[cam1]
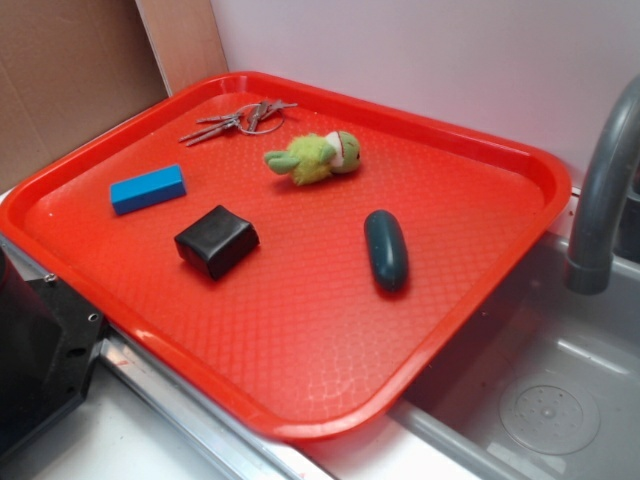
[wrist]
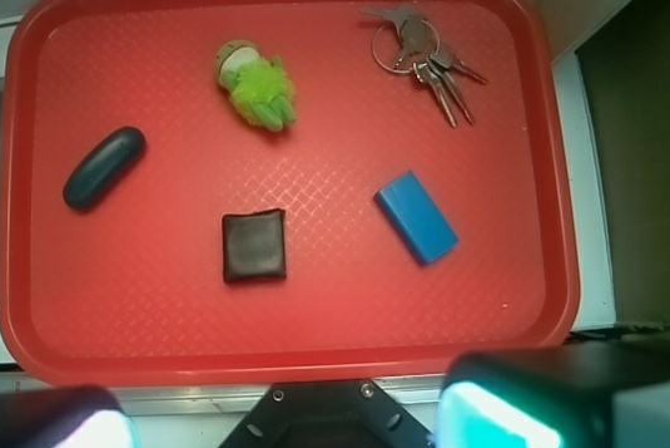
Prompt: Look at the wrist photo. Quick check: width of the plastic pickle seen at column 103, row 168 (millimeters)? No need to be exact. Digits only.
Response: 25

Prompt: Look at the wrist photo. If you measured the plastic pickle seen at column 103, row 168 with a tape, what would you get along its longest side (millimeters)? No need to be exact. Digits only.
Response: 70

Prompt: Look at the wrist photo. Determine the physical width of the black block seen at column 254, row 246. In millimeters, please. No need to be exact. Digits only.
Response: 41

